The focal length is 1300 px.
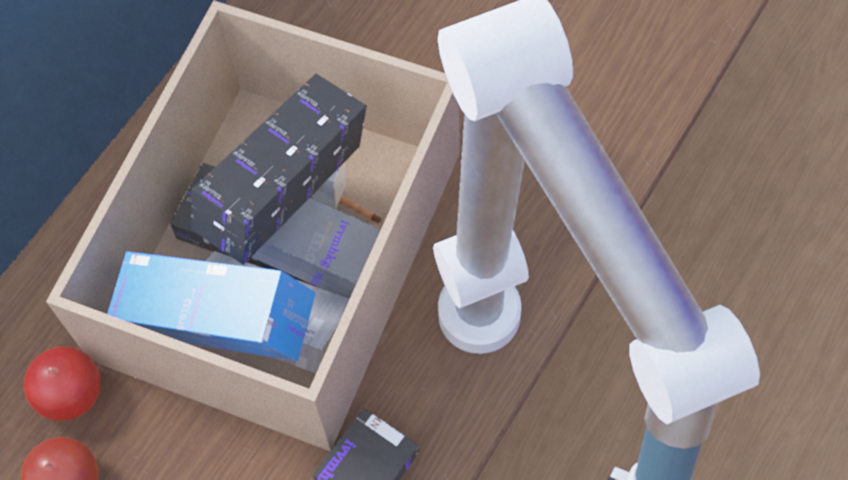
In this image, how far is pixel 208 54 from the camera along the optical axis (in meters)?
1.497

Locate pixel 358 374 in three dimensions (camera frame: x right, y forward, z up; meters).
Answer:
(-0.072, 1.435, -0.149)

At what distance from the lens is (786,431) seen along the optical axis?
205.4cm

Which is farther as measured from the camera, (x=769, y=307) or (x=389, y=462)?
(x=769, y=307)

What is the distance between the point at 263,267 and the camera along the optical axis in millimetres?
1513

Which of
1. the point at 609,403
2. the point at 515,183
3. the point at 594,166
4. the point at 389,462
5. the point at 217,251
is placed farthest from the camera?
the point at 609,403

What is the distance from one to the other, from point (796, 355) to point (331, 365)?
107.5 cm

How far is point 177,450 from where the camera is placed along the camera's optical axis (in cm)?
143.2

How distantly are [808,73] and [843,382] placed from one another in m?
0.588

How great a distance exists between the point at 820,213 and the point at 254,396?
123.9cm

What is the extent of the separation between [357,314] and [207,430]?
24.5 centimetres

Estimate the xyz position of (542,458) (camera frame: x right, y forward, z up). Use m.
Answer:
(0.187, 2.046, -0.344)

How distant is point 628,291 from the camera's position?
0.993m

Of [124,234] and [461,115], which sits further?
[461,115]

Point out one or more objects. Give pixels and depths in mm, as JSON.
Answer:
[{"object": "box", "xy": [277, 168], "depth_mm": 1344}]

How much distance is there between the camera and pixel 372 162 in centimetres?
158.0

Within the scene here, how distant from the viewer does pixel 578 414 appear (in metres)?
2.076

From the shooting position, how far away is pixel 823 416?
206.3cm
